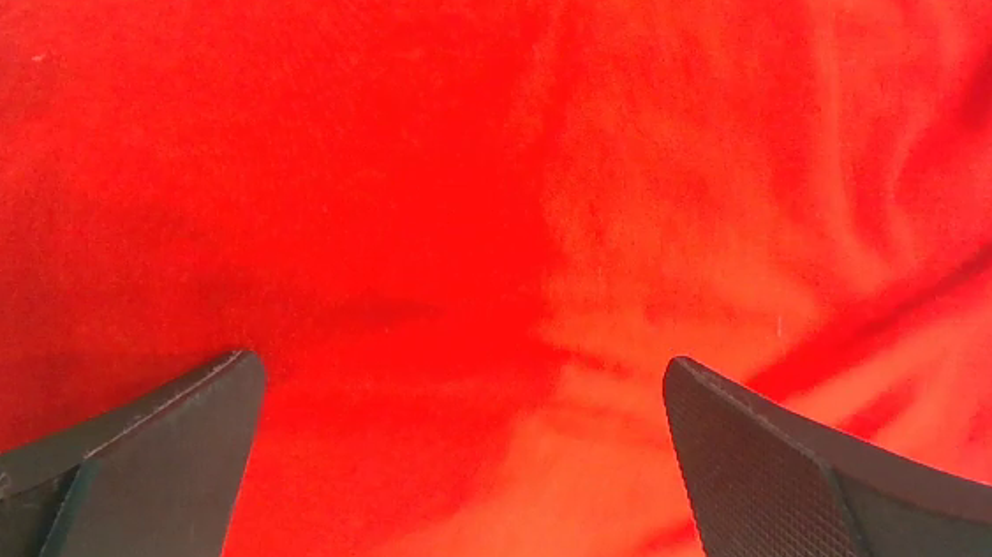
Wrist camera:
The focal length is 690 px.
By how much should the gripper move forward to bring its tips level with the red cloth located at [469, 138] in cm? Around 4.4 cm
Are the gripper and the red cloth located at [469, 138] aligned to within 1 cm? Yes or no? No
